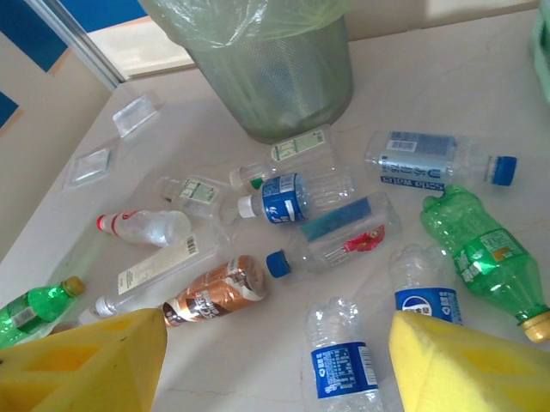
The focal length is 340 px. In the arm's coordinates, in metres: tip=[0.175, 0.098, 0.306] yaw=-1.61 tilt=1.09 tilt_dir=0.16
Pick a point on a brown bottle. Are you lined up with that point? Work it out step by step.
Brown bottle: at (229, 287)
Where the gripper would land if lowered straight down: (380, 399)
Gap right in the picture ~ -0.148 m
Gap up in the picture ~ 0.112 m
Picture right, in the arm's axes = (cos(yaw), sin(yaw)) = (cos(-1.61), sin(-1.61)) = (-0.039, -0.999)
Picture up, in the arm's axes = (-sin(yaw), cos(yaw)) = (0.999, -0.039)
Move = gap right * picture right + gap up * picture up = -0.148 * (-0.039, -0.999) + 0.112 * (0.999, -0.039) = (0.118, 0.143) m
Target = tip + move = (0.175, 0.098) + (0.118, 0.143) = (0.293, 0.241) m
Distance to move = sqrt(0.118**2 + 0.143**2) = 0.185 m
Lined up (within 0.02 m)? 0.185 >= 0.02, so no
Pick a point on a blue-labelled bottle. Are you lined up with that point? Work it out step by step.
Blue-labelled bottle: at (295, 196)
Where the gripper would land if lowered straight down: (380, 399)
Gap right in the picture ~ -0.067 m
Gap up in the picture ~ 0.221 m
Picture right, in the arm's axes = (cos(yaw), sin(yaw)) = (cos(-1.61), sin(-1.61)) = (-0.039, -0.999)
Picture up, in the arm's axes = (-sin(yaw), cos(yaw)) = (0.999, -0.039)
Move = gap right * picture right + gap up * picture up = -0.067 * (-0.039, -0.999) + 0.221 * (0.999, -0.039) = (0.223, 0.058) m
Target = tip + move = (0.175, 0.098) + (0.223, 0.058) = (0.398, 0.156) m
Distance to move = sqrt(0.223**2 + 0.058**2) = 0.230 m
Lined up (within 0.02 m)? 0.230 >= 0.02, so no
